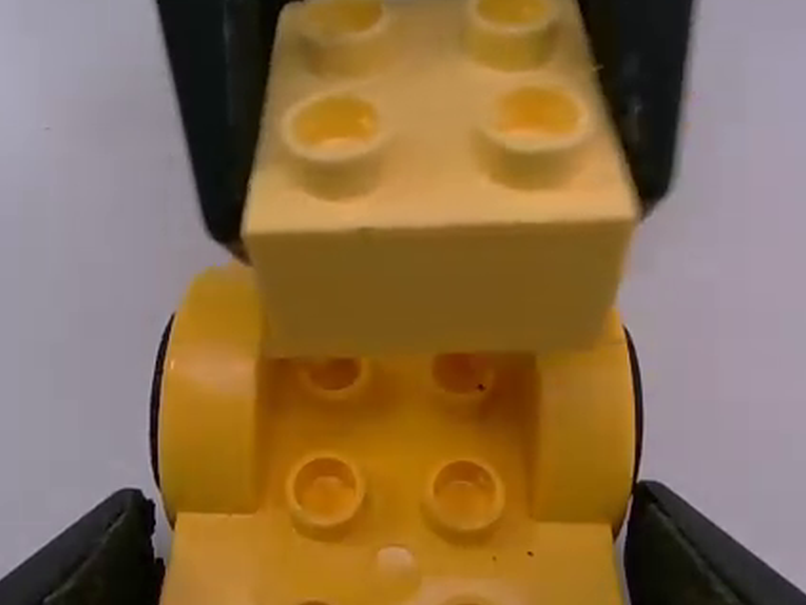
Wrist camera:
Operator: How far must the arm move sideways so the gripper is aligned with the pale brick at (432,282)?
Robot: 0.3 centimeters to the right
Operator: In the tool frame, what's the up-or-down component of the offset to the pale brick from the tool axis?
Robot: 4.2 centimeters up
